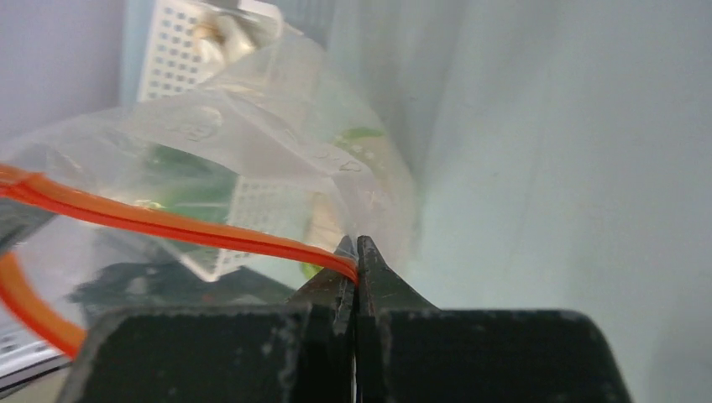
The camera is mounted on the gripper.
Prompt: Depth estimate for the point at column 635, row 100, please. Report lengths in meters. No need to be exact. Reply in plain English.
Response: Approximately 0.27 m.

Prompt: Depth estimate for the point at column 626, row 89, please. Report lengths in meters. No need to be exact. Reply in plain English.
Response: Approximately 0.27 m.

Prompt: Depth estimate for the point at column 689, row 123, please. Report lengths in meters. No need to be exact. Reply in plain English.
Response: Approximately 0.25 m.

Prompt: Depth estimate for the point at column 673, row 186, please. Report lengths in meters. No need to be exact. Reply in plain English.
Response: Approximately 0.26 m.

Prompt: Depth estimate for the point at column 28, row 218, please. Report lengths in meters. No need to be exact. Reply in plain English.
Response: Approximately 0.15 m.

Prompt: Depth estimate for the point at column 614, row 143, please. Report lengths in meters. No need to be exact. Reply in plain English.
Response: Approximately 0.28 m.

